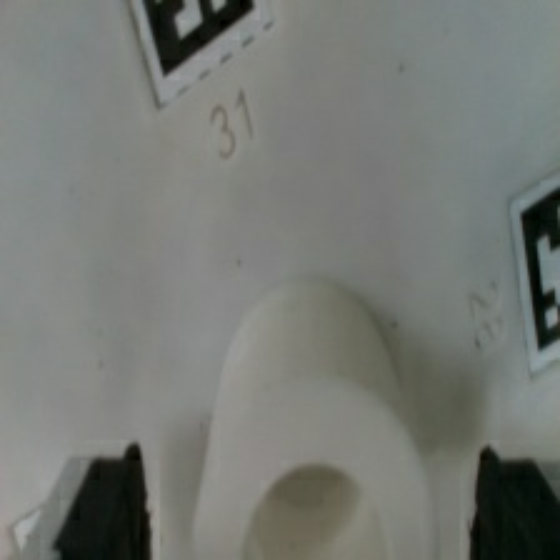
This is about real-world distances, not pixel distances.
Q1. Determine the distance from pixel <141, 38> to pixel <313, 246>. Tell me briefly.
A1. Around 1.6 inches, point to point.

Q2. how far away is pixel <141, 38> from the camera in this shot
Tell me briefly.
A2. Roughly 3.0 inches from the viewpoint.

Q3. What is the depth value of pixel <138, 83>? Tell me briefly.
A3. 3.1 inches, roughly.

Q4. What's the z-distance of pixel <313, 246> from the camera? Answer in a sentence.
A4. Its depth is about 3.3 inches.

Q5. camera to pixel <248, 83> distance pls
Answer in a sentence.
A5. The depth is 3.1 inches.

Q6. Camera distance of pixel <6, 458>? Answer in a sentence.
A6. The depth is 3.7 inches.

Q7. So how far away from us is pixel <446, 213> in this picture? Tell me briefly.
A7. 3.3 inches from the camera.

